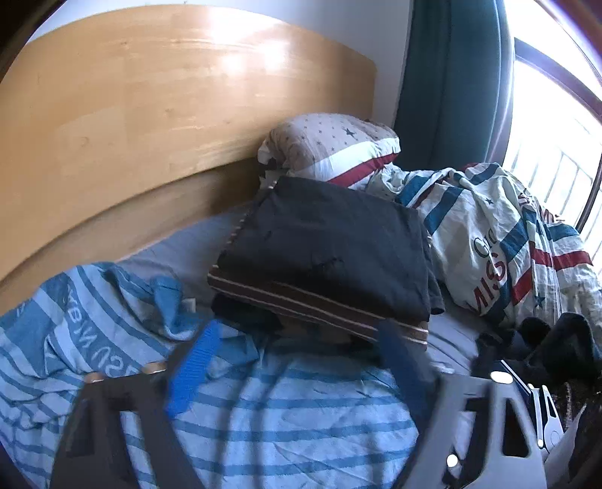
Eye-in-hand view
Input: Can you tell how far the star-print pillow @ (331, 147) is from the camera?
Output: Close to 39.6 cm.
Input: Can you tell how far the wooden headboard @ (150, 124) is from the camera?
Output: Close to 26.9 cm.
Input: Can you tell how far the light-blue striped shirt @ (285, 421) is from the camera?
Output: Close to 21.2 cm.
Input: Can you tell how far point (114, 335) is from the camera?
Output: Close to 22.5 cm.
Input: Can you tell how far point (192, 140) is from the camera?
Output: Close to 34.5 cm.
